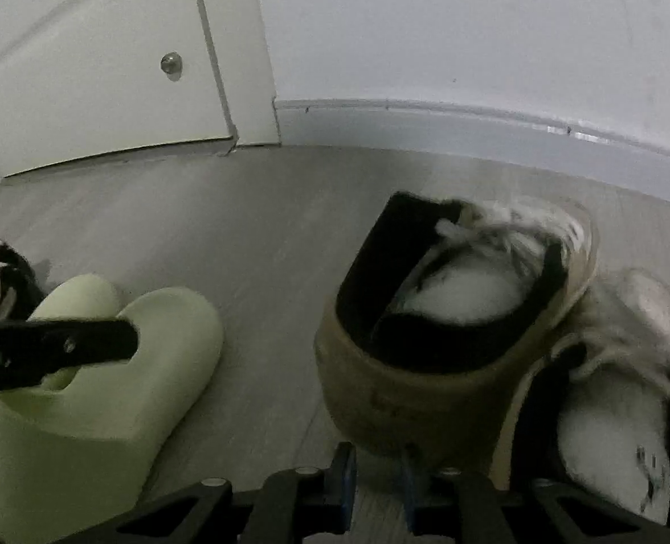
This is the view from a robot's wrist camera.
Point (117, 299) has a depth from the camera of 13.3 in.
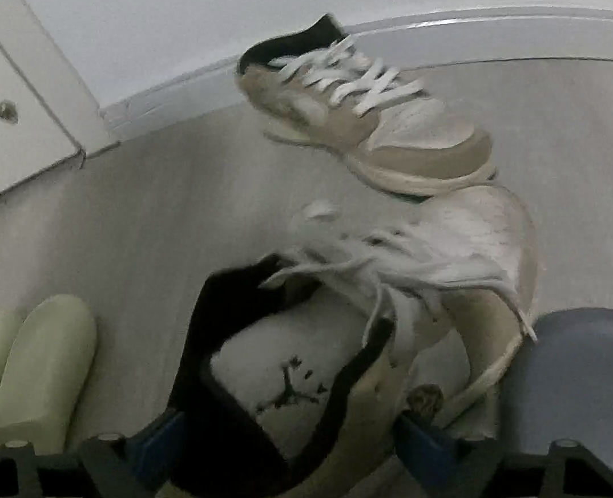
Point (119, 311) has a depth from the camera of 13.1 in.
